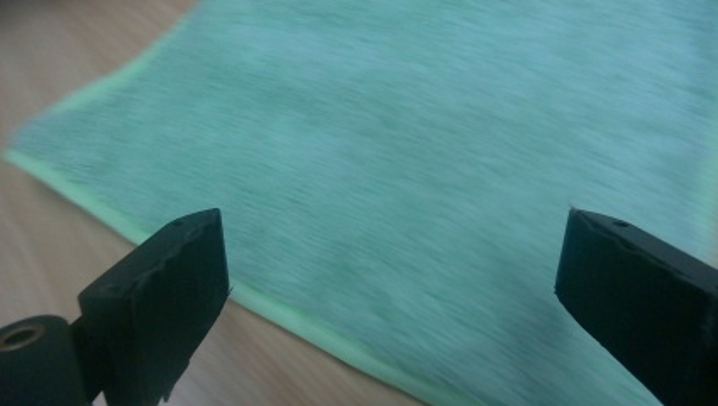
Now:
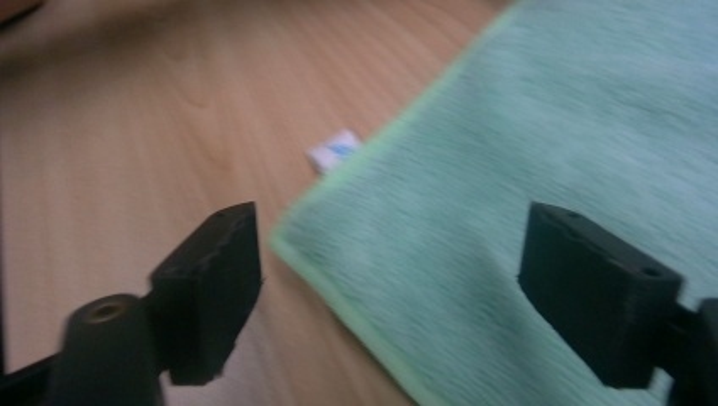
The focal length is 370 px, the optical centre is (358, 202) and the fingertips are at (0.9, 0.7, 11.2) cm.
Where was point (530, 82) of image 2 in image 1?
[240, 14]
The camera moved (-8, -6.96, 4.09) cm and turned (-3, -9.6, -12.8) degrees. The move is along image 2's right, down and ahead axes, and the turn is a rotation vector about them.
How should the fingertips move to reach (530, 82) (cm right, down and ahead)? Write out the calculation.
Match in image 1: (240, 14)
Lens distortion: small
Without the rotation = (240, 14) rotated by (3, 9.6, 12.8) degrees = (348, -20)
Parallax in x = 348 - 530 = -182 px
Pixels from centre = 348 - 358 = -10 px
Depth = (focal length * move right - pixels from centre * move ahead) / parallax = (370 * (-8) - (-10) * 4.09) / (-182) = (-2960 - (-40.9)) / (-182) = -2919.1 / (-182) = 16.0 cm
Right of the camera = (x - centre x) * depth / focal length = (530 - 358) * 16.0 / 370 = 7.4 cm
Down from the camera = (y - centre y) * depth / focal length = (82 - 202) * 16.0 / 370 = -5.2 cm
Offset = (right, down, depth) - fingertips = (7.4, -5.2, 16.0) - (0.9, 0.7, 11.2) = (6.5, -5.9, 4.8) cm
Between the fingers? no
